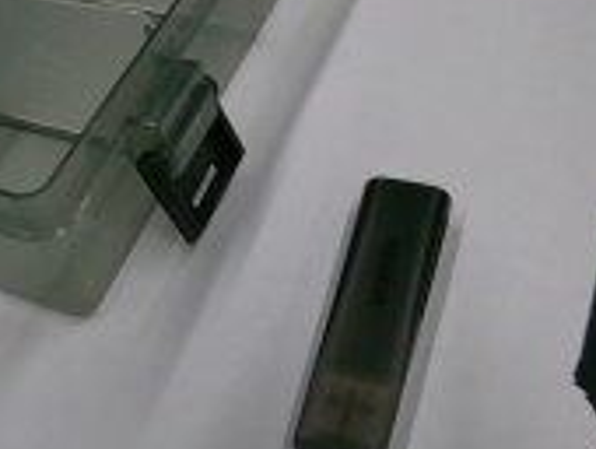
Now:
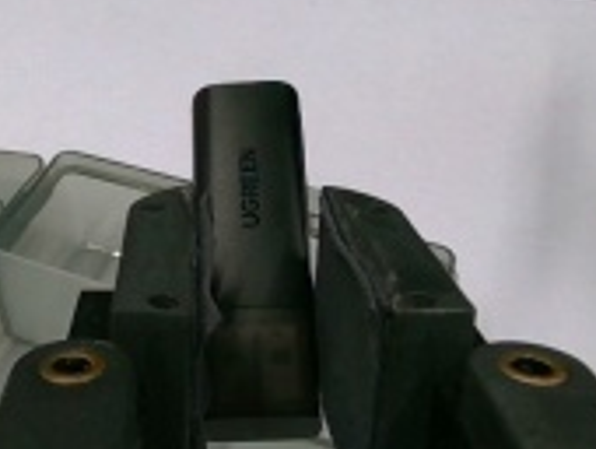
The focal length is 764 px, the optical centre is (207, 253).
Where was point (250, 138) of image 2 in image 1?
moved
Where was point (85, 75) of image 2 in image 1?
out of view
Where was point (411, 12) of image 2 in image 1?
out of view
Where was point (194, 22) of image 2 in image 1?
out of view
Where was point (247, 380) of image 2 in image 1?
on the gripper
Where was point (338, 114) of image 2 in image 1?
out of view
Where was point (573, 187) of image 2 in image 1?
out of view
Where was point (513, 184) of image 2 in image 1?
out of view
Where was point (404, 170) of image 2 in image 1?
out of view
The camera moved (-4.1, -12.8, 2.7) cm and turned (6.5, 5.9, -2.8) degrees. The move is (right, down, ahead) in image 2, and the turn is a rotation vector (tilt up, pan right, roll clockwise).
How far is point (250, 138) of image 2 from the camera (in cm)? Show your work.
In image 1: it moved, so can't triangulate
Estimated depth ≈ 11.3 cm
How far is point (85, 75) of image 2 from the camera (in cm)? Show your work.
In image 1: out of view, so can't triangulate
Estimated depth ≈ 35.4 cm
